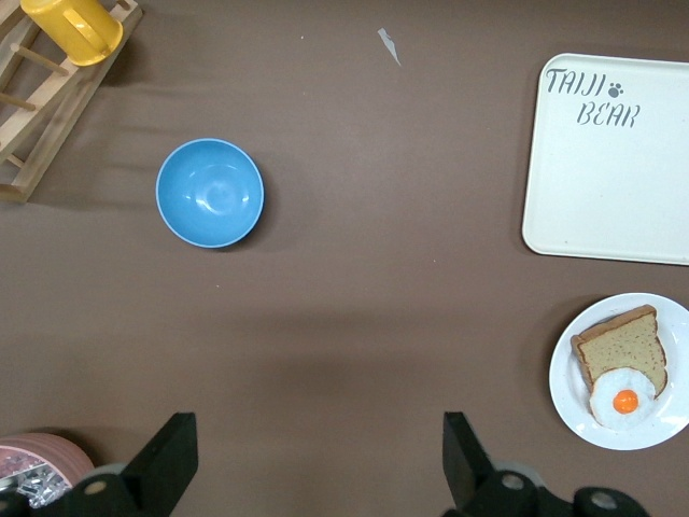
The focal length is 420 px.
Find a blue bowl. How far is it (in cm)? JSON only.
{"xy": [209, 187], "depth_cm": 56.3}
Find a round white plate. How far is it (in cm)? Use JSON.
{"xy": [669, 419], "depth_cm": 56.9}
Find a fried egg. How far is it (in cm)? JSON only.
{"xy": [622, 395], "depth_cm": 55.6}
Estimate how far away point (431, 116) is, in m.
0.56
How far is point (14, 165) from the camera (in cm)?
56.9
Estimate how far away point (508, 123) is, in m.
0.56
